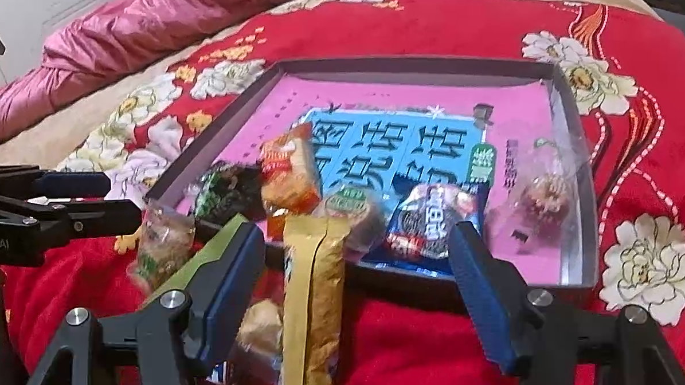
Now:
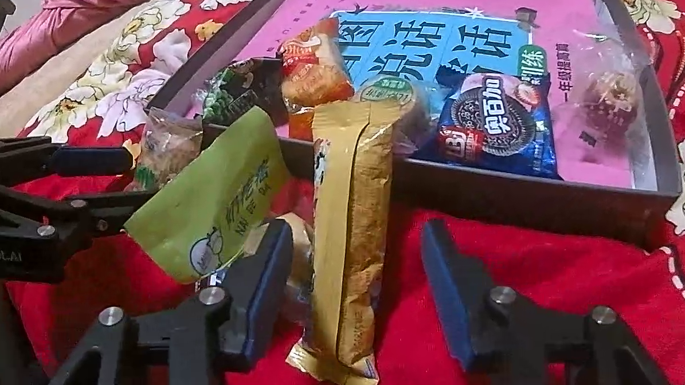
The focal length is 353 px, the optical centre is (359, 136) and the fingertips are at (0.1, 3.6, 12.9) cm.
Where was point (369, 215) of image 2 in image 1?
[325, 306]
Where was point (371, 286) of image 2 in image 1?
[328, 358]
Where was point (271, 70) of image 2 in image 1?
[252, 175]
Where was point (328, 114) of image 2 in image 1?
[296, 224]
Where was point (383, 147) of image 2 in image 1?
[336, 256]
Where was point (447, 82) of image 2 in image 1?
[400, 189]
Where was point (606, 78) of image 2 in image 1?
[538, 183]
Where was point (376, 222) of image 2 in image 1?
[331, 311]
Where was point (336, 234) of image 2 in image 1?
[300, 321]
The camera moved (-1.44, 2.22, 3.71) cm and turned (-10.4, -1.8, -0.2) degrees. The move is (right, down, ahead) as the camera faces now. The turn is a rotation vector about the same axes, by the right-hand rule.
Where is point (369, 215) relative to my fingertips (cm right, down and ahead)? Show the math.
Match in image 1: (325, 306)
Lens distortion: too large to triangulate
Estimated depth ≈ 12.2 cm
Right of the camera = (x - centre x) × depth / focal length = (369 - 359) × 12.2 / 353 = 0.3 cm
Down from the camera = (y - centre y) × depth / focal length = (215 - 136) × 12.2 / 353 = 2.7 cm
From the fingertips = (right, down, depth) - fingertips = (0.3, 2.7, 12.2) - (0.1, 3.6, 12.9) = (0.2, -0.9, -0.7) cm
If I closed now, would that point be between the fingertips? maybe
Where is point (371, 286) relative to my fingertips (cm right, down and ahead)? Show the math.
Match in image 1: (328, 358)
Lens distortion: too large to triangulate
Estimated depth ≈ 11.9 cm
Right of the camera ≈ 0.4 cm
Down from the camera ≈ 5.4 cm
From the fingertips = (right, down, depth) - fingertips = (0.4, 5.4, 11.9) - (0.1, 3.6, 12.9) = (0.3, 1.8, -1.0) cm
If I closed now, would that point be between the fingertips? maybe
